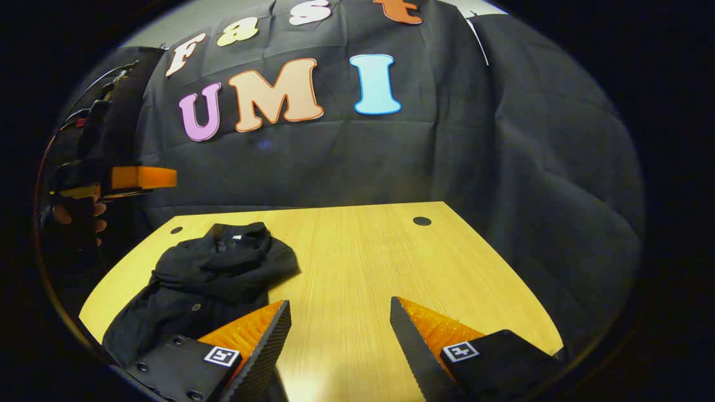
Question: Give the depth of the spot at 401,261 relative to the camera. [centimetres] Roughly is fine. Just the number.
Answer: 43

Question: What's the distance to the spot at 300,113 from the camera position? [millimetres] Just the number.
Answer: 735

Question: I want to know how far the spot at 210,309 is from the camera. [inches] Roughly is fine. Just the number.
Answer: 11

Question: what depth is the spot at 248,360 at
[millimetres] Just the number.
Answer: 55

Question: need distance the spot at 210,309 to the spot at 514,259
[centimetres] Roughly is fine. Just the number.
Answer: 109

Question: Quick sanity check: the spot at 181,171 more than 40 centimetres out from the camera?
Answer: Yes

